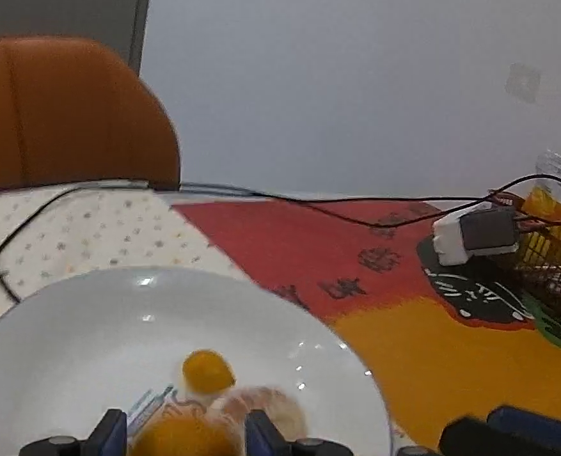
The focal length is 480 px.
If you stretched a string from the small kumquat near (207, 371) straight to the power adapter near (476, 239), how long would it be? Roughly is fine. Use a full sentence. Measured in 3D, the distance from the small kumquat near (207, 371) to the power adapter near (476, 239) is 382 mm.
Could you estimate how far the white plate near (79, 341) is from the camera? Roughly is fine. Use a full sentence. In this image, the depth of the white plate near (79, 341) is roughly 233 mm.
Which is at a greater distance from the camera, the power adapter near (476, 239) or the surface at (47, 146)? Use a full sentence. Of the two, the power adapter near (476, 239) and the surface at (47, 146), the farther is the surface at (47, 146).
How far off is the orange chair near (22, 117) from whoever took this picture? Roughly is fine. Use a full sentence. From where the picture was taken, the orange chair near (22, 117) is about 562 mm away.
